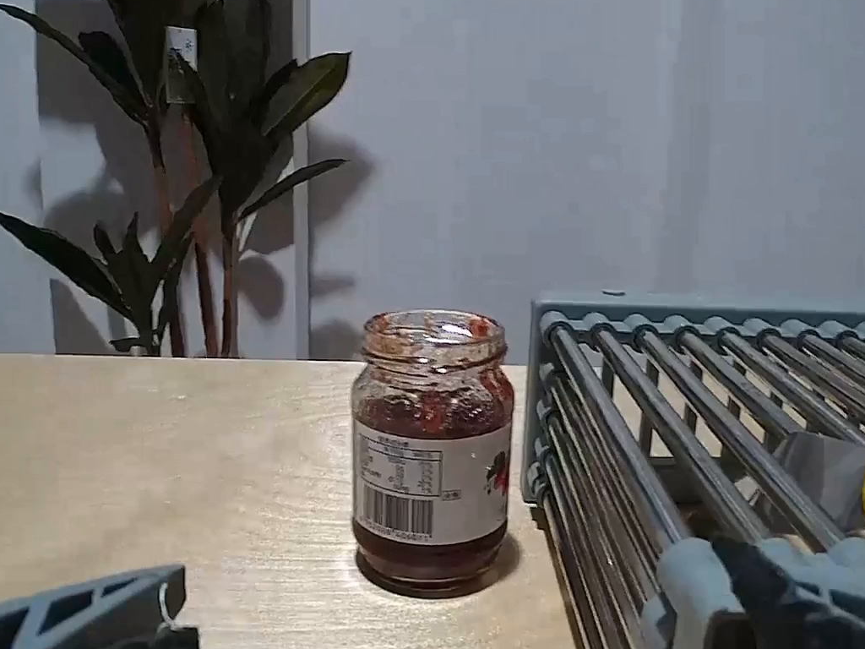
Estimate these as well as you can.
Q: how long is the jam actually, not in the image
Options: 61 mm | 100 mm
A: 100 mm
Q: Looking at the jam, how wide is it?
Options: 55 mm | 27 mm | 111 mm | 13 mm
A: 55 mm
